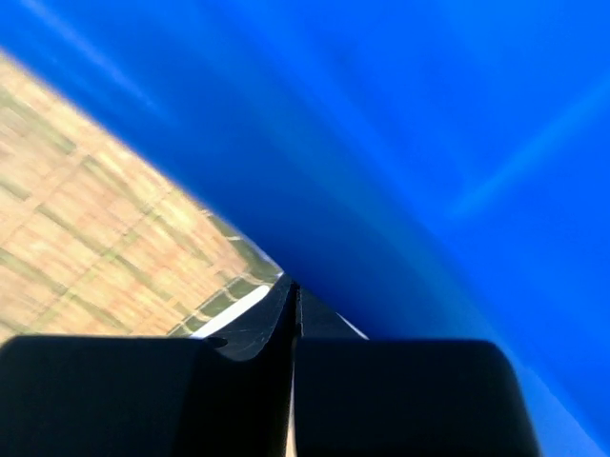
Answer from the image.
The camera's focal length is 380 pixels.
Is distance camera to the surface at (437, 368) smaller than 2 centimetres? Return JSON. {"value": false}
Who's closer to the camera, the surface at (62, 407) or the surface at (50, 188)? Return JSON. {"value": "surface at (62, 407)"}
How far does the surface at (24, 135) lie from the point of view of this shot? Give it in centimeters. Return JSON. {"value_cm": 16.0}
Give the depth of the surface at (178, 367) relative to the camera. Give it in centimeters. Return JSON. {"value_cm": 3.3}
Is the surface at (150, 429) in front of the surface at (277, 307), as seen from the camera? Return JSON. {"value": true}
